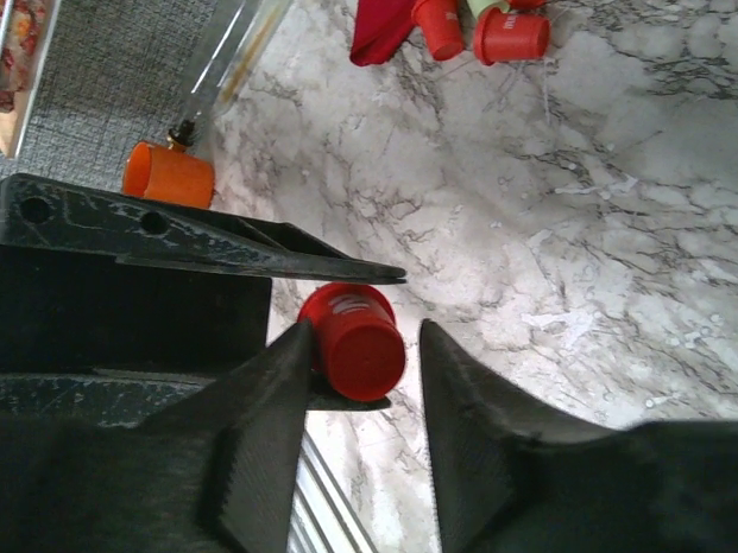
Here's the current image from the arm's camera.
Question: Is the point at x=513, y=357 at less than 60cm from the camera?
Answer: Yes.

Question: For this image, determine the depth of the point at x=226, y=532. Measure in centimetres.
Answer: 6.6cm.

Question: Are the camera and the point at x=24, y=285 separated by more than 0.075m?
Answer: Yes.

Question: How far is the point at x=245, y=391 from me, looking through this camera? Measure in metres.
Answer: 0.089m.

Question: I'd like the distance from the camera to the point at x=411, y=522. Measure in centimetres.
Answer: 34.4cm.

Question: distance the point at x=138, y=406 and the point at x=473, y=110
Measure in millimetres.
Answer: 298mm.

